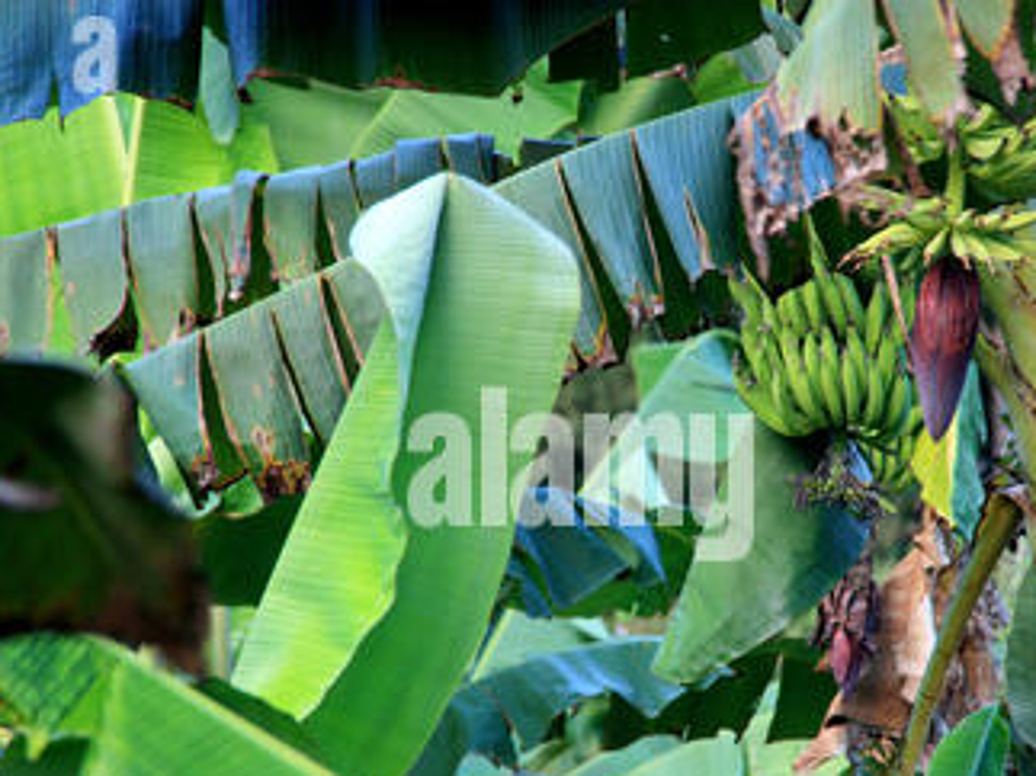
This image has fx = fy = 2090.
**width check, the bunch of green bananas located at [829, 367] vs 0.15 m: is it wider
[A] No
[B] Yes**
[B] Yes

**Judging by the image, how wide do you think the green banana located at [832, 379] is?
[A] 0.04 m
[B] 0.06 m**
[A] 0.04 m

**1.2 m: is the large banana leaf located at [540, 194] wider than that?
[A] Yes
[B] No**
[B] No

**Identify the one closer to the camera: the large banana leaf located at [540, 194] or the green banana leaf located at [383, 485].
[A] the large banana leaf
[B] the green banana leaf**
[B] the green banana leaf

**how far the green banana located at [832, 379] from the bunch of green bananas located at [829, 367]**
0.02 m

